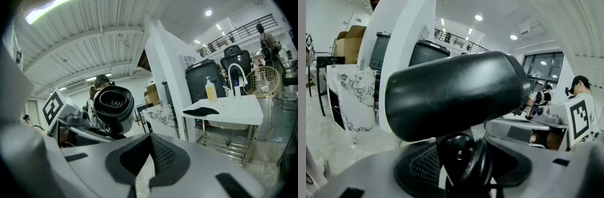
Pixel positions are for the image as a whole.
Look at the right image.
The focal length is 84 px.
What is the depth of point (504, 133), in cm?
11.6
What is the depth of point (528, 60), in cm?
543.9
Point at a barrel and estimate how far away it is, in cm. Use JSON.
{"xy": [453, 94], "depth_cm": 7.6}
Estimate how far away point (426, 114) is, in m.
0.074
